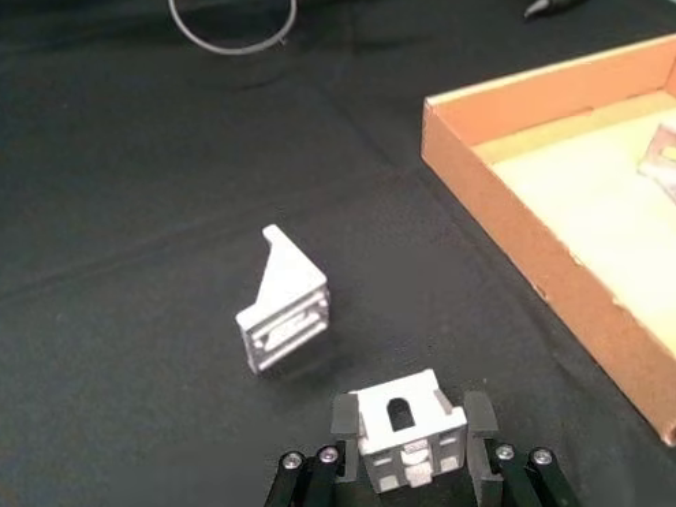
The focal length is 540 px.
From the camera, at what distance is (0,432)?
220 millimetres

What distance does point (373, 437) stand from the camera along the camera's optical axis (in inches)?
5.97

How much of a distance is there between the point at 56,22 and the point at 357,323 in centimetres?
39.5

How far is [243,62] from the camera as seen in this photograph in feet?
1.332

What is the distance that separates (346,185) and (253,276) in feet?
0.264

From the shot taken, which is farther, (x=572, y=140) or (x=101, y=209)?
(x=572, y=140)

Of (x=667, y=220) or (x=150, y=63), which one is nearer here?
(x=667, y=220)

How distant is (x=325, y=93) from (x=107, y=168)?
15.1cm

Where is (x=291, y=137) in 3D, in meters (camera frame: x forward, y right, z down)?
(0.341, -0.029, -0.074)

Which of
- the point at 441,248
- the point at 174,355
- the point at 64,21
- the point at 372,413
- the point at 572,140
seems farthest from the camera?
the point at 64,21

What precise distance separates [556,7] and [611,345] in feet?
1.143

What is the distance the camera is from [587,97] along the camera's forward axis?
0.340m

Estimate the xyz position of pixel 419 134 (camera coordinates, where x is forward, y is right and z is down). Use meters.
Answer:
(0.339, 0.053, -0.076)

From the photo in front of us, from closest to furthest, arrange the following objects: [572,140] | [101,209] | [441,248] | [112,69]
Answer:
1. [441,248]
2. [101,209]
3. [572,140]
4. [112,69]

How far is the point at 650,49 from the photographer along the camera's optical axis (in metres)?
0.334

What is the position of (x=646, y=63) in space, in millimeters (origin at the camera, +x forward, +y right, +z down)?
(341, 207, -127)

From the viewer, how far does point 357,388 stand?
224 mm

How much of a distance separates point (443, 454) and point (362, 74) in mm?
302

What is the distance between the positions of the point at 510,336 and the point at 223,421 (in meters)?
0.126

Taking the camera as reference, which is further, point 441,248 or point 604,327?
point 441,248

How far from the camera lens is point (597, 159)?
31.4 cm

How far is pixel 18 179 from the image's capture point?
323 mm

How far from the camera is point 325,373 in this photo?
230 mm
